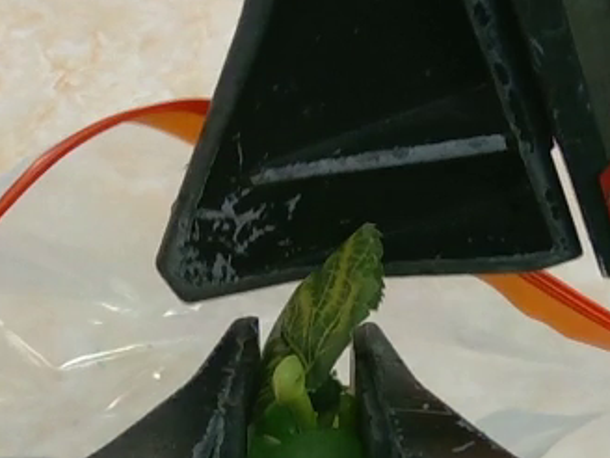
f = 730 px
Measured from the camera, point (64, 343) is 39 centimeters away.
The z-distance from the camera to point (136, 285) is 42 centimeters.
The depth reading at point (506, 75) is 9 centimeters.
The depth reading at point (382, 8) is 10 centimeters.
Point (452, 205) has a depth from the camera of 12 centimeters.
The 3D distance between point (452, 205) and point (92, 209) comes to 37 centimeters.
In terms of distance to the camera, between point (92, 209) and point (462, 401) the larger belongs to point (92, 209).
